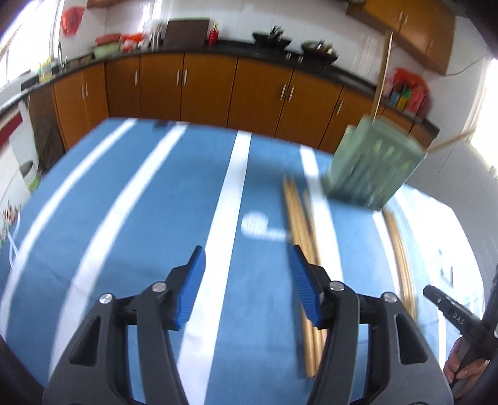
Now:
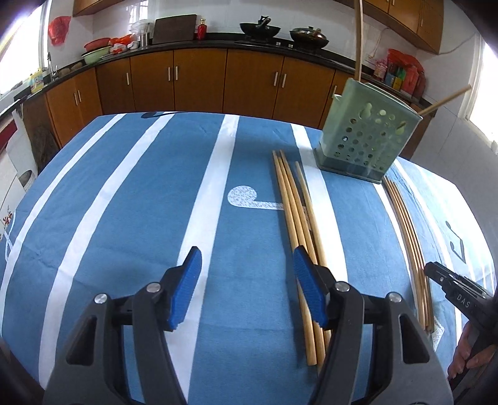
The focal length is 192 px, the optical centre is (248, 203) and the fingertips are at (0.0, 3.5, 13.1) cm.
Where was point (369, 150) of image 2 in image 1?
[374, 182]
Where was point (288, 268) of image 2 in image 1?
[294, 293]
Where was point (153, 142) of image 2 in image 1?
[168, 158]
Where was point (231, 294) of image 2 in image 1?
[243, 315]
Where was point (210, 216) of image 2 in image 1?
[225, 242]
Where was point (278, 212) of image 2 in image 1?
[287, 240]
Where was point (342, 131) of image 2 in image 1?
[351, 165]
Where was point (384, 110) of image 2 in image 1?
[392, 147]
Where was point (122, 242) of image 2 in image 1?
[138, 263]
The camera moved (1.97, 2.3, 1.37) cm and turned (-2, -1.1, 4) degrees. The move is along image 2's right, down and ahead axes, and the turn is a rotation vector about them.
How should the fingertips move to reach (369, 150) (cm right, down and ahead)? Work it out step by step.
In image 1: (374, 182)
Lens distortion: too large to triangulate
Depth by eye ≈ 23.5 cm
Right of the camera ≈ 18.0 cm
Down from the camera ≈ -7.8 cm
From the fingertips = (right, down, depth) - fingertips = (18.0, -7.8, 23.5) - (0.0, 3.5, 13.1) = (18.0, -11.3, 10.4) cm
Would closing now pinch that exact spot? no
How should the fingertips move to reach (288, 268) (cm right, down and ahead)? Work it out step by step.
In image 1: (294, 293)
Lens distortion: too large to triangulate
Depth by eye ≈ 16.4 cm
Right of the camera ≈ 3.6 cm
Down from the camera ≈ 5.9 cm
From the fingertips = (right, down, depth) - fingertips = (3.6, 5.9, 16.4) - (0.0, 3.5, 13.1) = (3.6, 2.4, 3.3) cm
Would closing now pinch that exact spot? no
